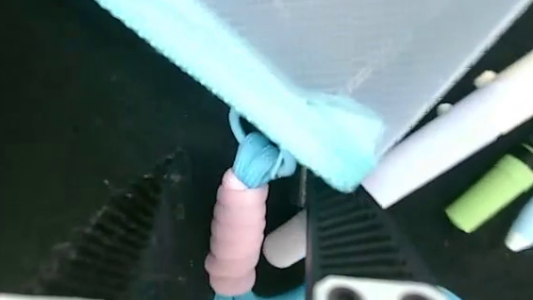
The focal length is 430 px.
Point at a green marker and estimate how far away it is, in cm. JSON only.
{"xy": [491, 192], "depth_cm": 12.7}
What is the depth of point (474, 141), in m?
0.112
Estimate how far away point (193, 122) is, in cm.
12.3
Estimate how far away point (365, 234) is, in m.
0.095
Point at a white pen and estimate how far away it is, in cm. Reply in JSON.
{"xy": [458, 142], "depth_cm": 11.3}
